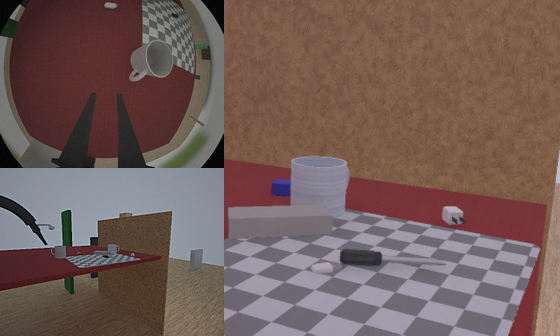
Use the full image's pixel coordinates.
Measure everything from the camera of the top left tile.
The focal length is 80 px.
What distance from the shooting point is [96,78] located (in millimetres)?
217

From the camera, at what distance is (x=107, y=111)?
24.2 cm

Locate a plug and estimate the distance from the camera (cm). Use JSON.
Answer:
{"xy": [110, 5], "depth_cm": 15.9}

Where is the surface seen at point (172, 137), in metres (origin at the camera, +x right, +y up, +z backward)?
(0.465, -0.416, -0.349)

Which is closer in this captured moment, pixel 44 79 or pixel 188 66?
pixel 44 79

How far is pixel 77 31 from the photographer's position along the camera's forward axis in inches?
7.12

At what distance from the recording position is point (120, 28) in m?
0.191

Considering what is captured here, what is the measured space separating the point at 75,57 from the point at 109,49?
10.3cm

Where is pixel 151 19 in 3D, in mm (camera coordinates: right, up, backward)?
(149, 241, -185)

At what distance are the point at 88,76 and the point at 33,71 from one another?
25.4 centimetres

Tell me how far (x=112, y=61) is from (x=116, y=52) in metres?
0.028

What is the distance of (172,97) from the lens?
0.259 meters

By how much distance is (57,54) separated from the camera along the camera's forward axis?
189mm

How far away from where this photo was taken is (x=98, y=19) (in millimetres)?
178

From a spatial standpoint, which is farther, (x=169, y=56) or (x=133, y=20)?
(x=133, y=20)

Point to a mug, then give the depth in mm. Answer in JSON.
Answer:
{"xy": [155, 60], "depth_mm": 201}

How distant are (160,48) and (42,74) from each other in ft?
1.259

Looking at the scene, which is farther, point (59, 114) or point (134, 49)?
point (59, 114)

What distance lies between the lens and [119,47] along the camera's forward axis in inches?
8.03
